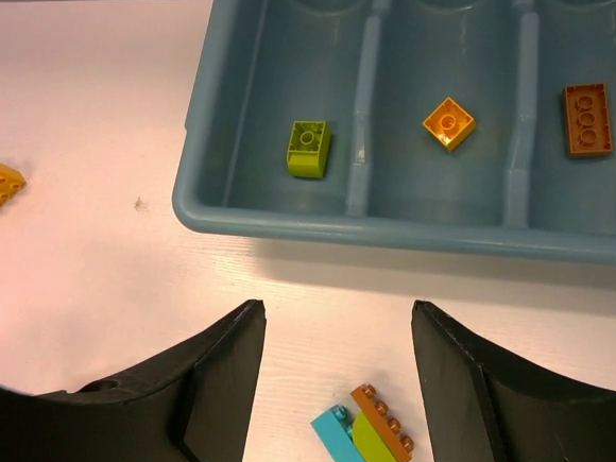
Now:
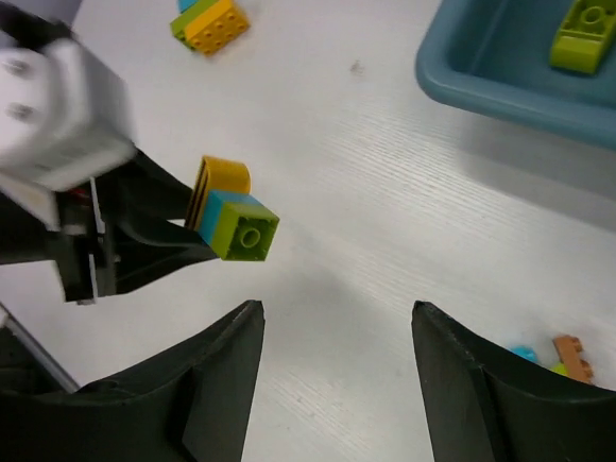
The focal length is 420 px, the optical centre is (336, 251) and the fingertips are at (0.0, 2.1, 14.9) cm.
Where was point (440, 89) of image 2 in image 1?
[201, 223]
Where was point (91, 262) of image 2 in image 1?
out of view
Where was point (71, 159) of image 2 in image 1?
out of view
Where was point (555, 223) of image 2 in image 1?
[330, 296]
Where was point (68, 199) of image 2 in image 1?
out of view
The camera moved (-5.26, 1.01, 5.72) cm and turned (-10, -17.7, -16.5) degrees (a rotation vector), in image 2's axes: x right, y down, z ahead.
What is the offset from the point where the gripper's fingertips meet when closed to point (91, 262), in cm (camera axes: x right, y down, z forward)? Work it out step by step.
Same point in image 1: out of view, so can't triangulate
Estimated depth ~ 22.4 cm
Right of the camera = (x - centre x) * depth / focal length = (91 - 336) * 22.4 / 420 = -13.1 cm
Down from the camera = (y - centre y) * depth / focal length = (262 - 251) * 22.4 / 420 = 0.6 cm
Offset = (right, down, depth) - fingertips = (-13.1, 0.6, 22.4) - (0.0, 2.1, 14.9) = (-13.1, -1.5, 7.5) cm
Between the fingers? no
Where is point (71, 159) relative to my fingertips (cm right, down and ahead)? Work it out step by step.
Same point in image 1: out of view, so can't triangulate
Estimated depth ~ 15.9 cm
Right of the camera ~ -10.2 cm
Down from the camera ~ -3.5 cm
Offset = (right, down, depth) - fingertips = (-10.2, -3.5, 15.9) - (0.0, 2.1, 14.9) = (-10.2, -5.6, 1.0) cm
Between the fingers? no
